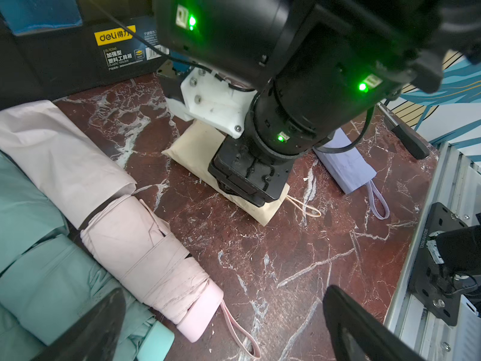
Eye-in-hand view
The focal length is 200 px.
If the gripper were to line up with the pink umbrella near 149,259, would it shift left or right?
left
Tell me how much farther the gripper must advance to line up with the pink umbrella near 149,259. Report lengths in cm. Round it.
about 9 cm
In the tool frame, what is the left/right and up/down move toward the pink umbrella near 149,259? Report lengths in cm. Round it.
left: 8 cm and down: 7 cm
